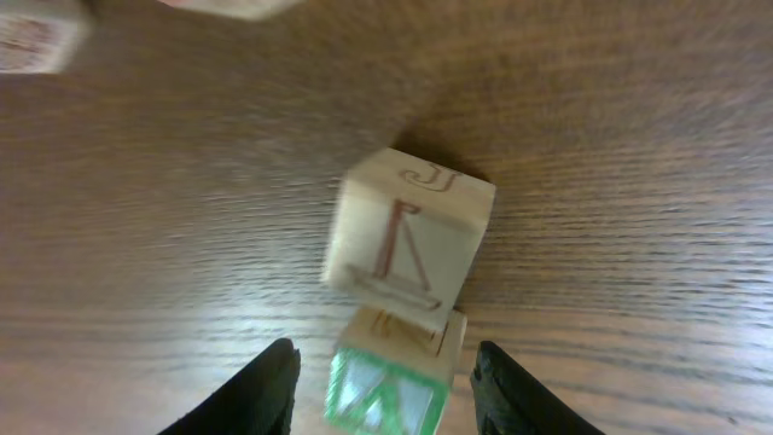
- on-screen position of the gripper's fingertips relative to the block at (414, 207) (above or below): Below.
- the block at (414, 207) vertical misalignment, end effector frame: Up by 41mm.
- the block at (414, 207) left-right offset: Right by 6mm.
